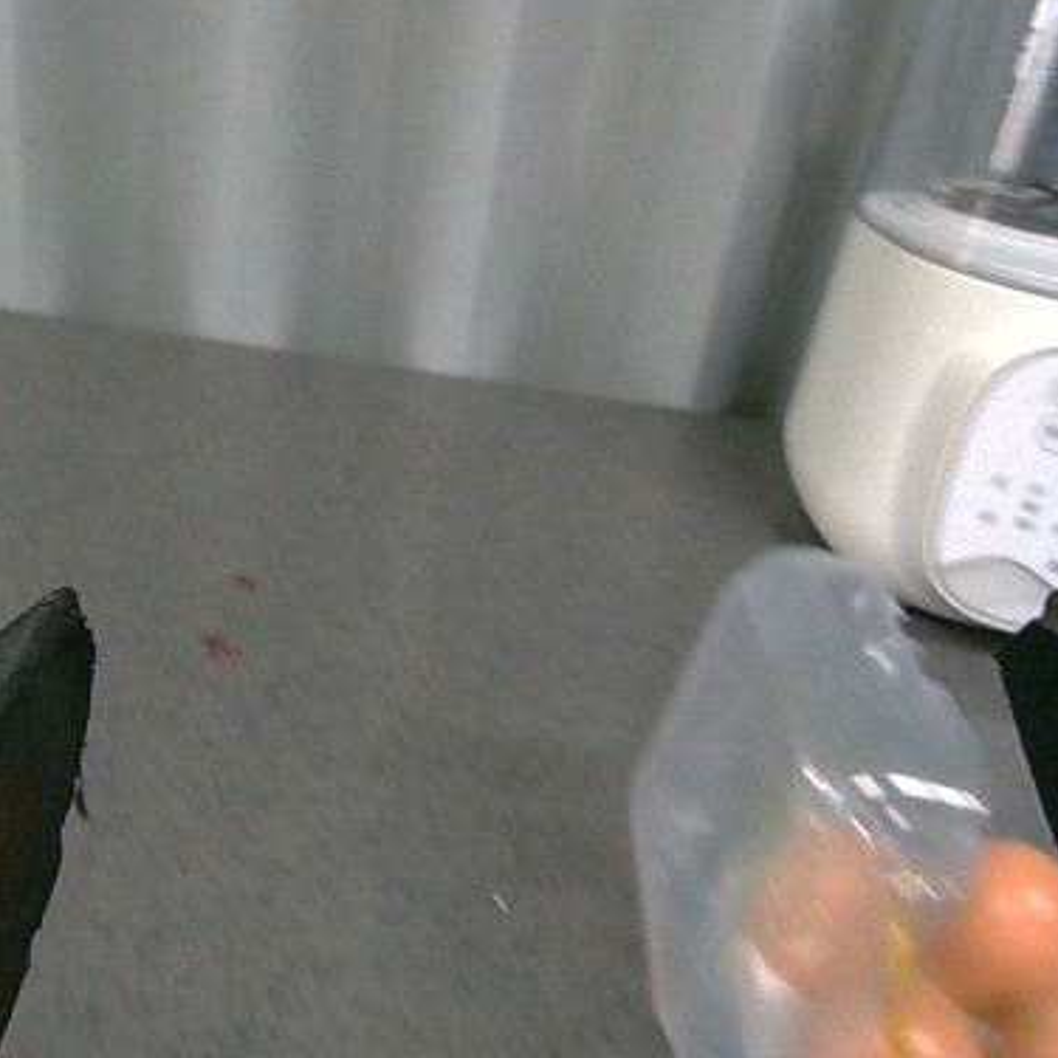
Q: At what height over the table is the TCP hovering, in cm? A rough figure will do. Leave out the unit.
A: 20
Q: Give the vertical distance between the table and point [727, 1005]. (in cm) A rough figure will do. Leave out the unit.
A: 6
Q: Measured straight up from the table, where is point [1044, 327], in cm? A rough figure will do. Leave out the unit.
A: 15
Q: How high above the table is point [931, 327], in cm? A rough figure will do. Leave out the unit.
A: 14
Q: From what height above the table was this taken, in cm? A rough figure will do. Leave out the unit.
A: 25
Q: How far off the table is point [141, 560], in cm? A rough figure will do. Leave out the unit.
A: 0
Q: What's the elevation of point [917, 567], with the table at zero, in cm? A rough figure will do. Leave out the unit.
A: 4
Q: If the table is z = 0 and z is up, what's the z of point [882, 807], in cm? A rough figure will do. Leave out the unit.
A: 12
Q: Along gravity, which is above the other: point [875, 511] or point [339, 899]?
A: point [875, 511]
